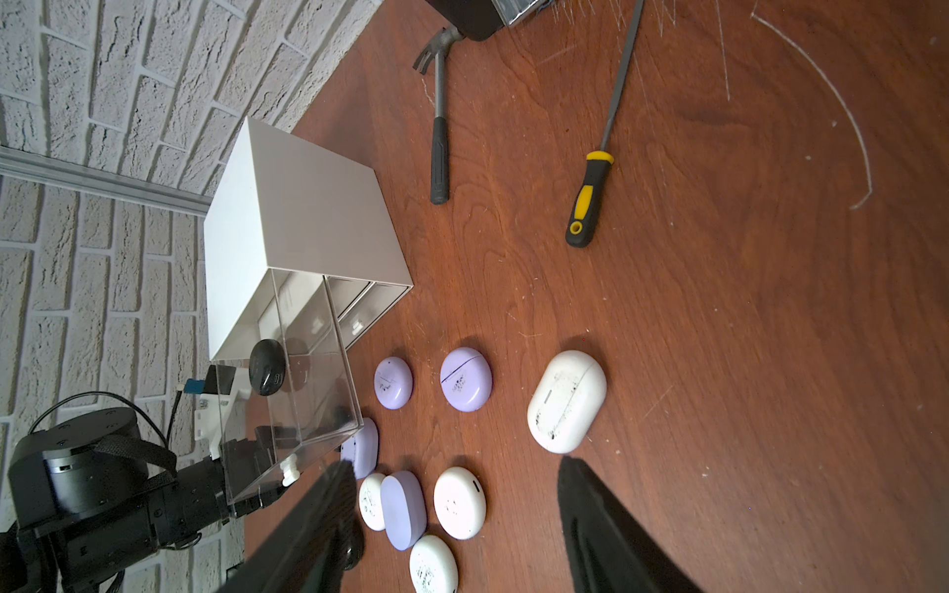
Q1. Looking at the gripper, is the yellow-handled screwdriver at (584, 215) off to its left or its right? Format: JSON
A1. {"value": "right"}

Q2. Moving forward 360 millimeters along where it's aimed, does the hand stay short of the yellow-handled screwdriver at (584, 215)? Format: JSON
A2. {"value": false}

